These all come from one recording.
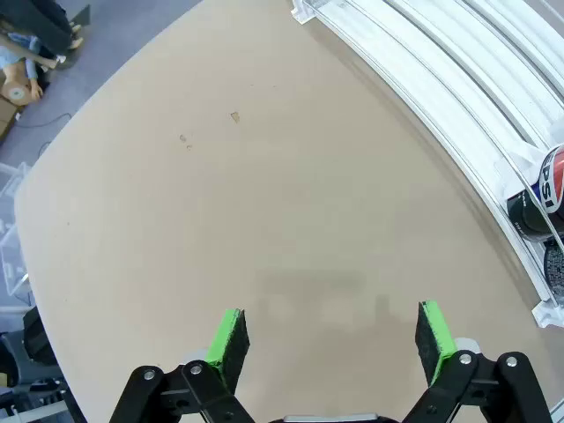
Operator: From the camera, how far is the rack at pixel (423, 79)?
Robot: approximately 241 mm
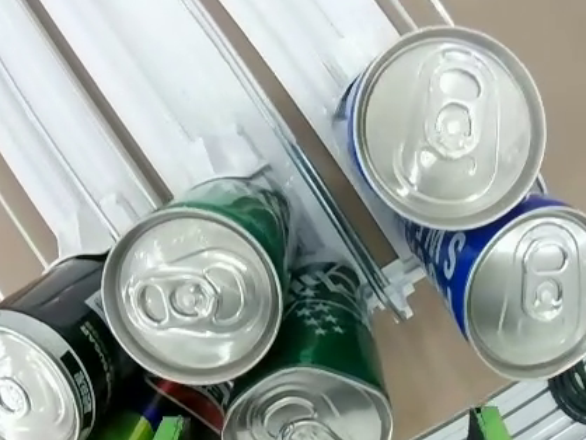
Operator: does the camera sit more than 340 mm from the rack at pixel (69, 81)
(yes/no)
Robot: no
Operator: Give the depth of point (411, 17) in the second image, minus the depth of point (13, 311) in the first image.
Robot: -880 mm
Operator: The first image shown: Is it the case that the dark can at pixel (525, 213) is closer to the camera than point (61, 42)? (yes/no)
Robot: yes
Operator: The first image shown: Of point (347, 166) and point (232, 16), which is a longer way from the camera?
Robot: point (232, 16)
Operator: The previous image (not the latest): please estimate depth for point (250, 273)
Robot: approximately 265 mm
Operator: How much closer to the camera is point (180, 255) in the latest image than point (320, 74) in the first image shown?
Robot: 141 mm
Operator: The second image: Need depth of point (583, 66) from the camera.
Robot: approximately 251 mm
